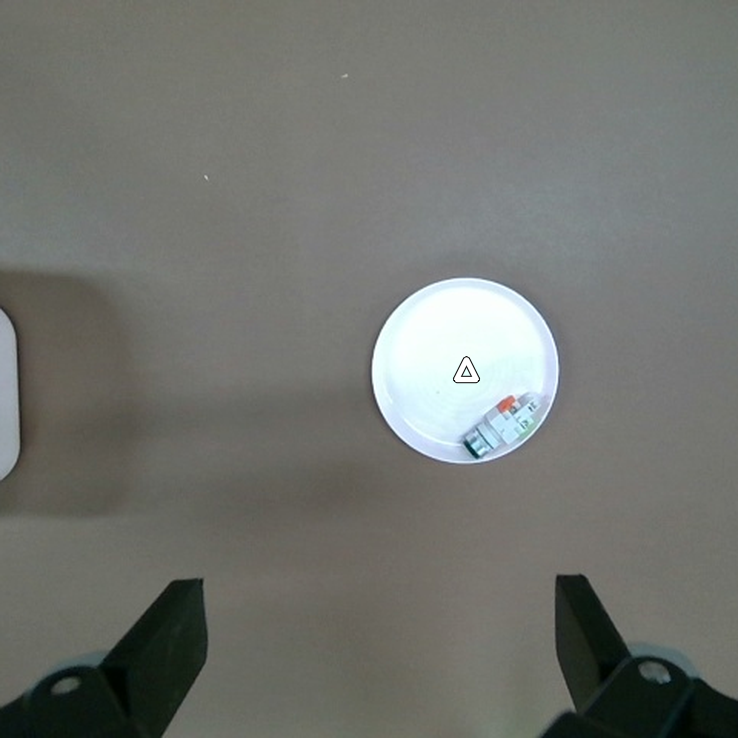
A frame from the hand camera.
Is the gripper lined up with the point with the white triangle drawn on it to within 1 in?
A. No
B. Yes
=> A
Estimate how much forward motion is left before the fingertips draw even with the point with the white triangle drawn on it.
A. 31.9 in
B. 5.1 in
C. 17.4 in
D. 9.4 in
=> C
